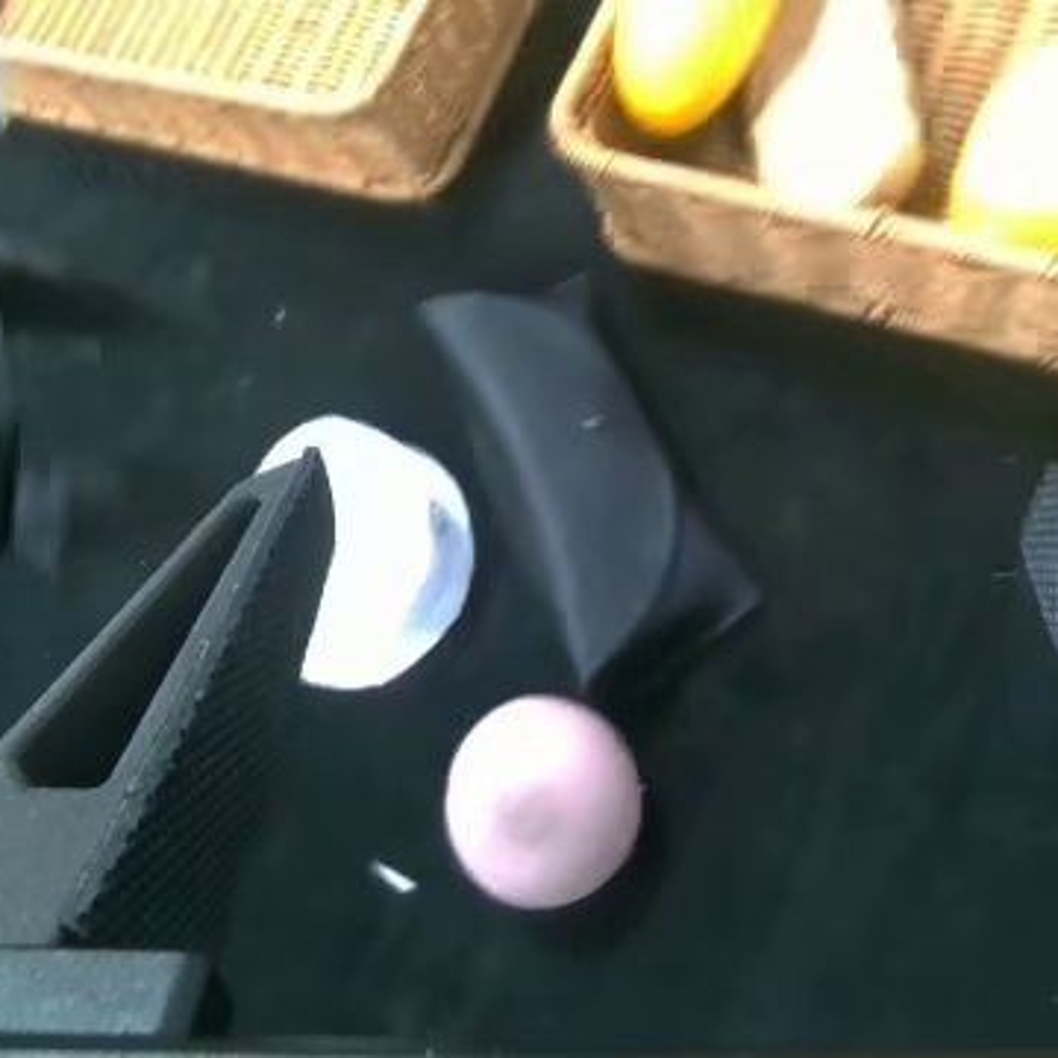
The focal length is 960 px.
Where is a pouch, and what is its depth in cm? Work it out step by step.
Pixel: (568, 483)
Endpoints: (504, 298), (679, 667)
Apparent size = sqrt((679 - 504)**2 + (667 - 298)**2) = 408 px
Physical size ~ 16.0 cm
Depth = focal length * physical size / apparent size = 960 * 16.0 / 408 = 37.6 cm
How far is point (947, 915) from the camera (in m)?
0.30
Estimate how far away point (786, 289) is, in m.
0.37
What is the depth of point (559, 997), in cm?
33.0
